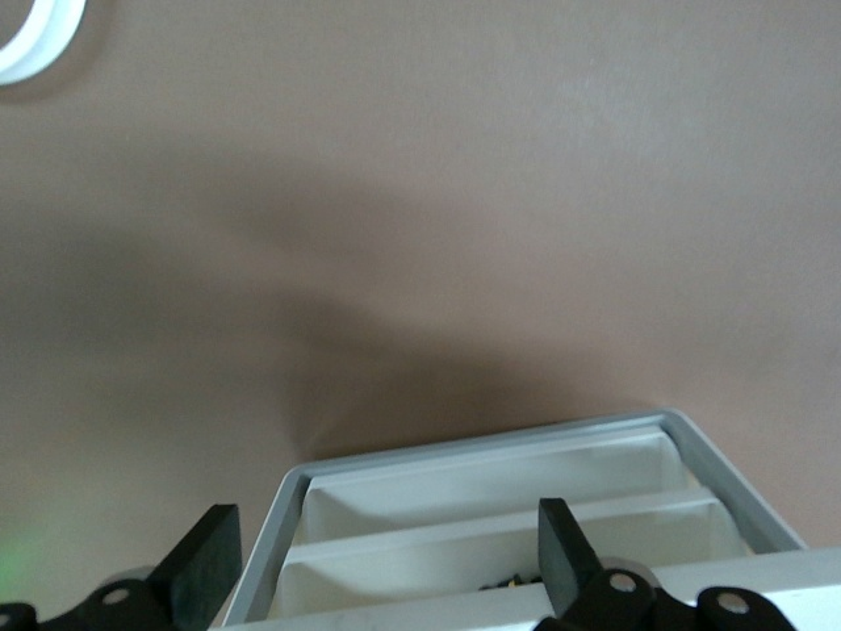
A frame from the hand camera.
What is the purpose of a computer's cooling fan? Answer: A cooling fan moves air through the computer to carry heat away from its components and prevent overheating.
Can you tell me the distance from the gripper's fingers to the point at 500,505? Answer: 211 millimeters
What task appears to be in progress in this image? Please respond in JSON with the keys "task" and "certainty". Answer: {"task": "positioning a gripper near a white and grey compartmented container, possibly to interact with it or its contents", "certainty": "low"}
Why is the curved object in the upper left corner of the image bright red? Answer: The curved object in the upper left corner is not red; it is white.
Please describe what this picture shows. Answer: The picture shows a white and grey compartmented container on a plain brownish surface, with black gripper fingers at the lower edge and part of a white curved object in the upper left corner.
